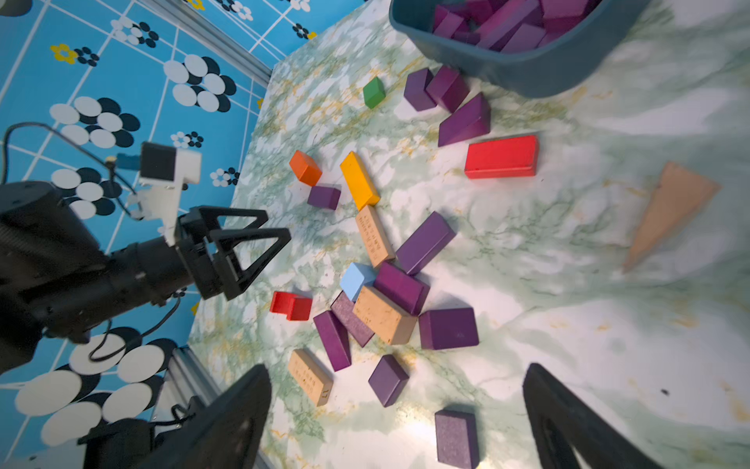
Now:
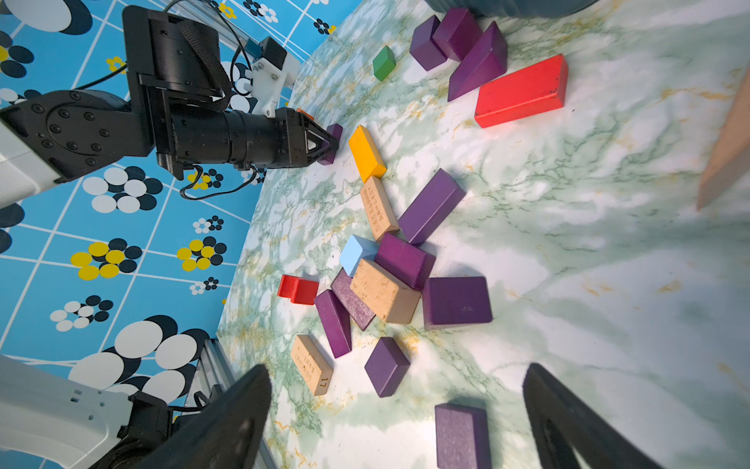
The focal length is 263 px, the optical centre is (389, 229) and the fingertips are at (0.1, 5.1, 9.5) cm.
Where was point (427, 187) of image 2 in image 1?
[422, 225]
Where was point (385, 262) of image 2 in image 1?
[385, 289]
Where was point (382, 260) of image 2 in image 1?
[382, 287]
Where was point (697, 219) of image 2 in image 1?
[622, 280]
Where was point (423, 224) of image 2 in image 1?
[419, 259]
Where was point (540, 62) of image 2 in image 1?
[517, 135]
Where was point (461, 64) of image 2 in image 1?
[451, 117]
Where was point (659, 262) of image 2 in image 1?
[598, 308]
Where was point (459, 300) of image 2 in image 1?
[453, 328]
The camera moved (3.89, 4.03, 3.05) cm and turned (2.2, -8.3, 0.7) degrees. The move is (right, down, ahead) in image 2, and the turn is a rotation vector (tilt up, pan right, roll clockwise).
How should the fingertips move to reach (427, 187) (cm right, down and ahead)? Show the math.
Same point in image 1: (422, 225)
Lens distortion: small
Without the rotation = (422, 225) rotated by (-2.2, 8.3, -0.7) degrees = (462, 234)
Parallax in y = 234 - 187 = 47 px
Pixels from centre = 234 - 229 = 5 px
Depth = (focal length · move down - pixels from centre · move ahead) / parallax = (263 · 4.03 - 5 · 3.05) / 47 = (1059.89 - 15.25) / 47 = 1044.64 / 47 = 22.2 cm
Right of the camera ≈ 3.2 cm
Down from the camera ≈ -3.3 cm
Offset = (right, down, depth) - fingertips = (3.2, -3.3, 22.2) - (0.1, 5.1, 9.5) = (3.1, -8.4, 12.7) cm
Between the fingers? no
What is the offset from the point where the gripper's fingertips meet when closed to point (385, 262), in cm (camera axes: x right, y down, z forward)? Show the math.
Same point in image 1: (385, 289)
Lens distortion: small
Without the rotation = (385, 289) rotated by (-2.2, 8.3, -0.7) degrees = (424, 300)
Parallax in x = 424 - 385 = 39 px
Pixels from centre = 424 - 389 = 35 px
Depth = (focal length · move right - pixels from centre · move ahead) / parallax = (263 · 3.89 - 35 · 3.05) / 39 = (1023.07 - 106.75) / 39 = 916.32 / 39 = 23.5 cm
Right of the camera = (x - centre x) · depth / focal length = (385 - 389) · 23.5 / 263 = -0.4 cm
Down from the camera = (y - centre y) · depth / focal length = (262 - 229) · 23.5 / 263 = 2.9 cm
Offset = (right, down, depth) - fingertips = (-0.4, 2.9, 23.5) - (0.1, 5.1, 9.5) = (-0.5, -2.2, 14.0) cm
Between the fingers? no
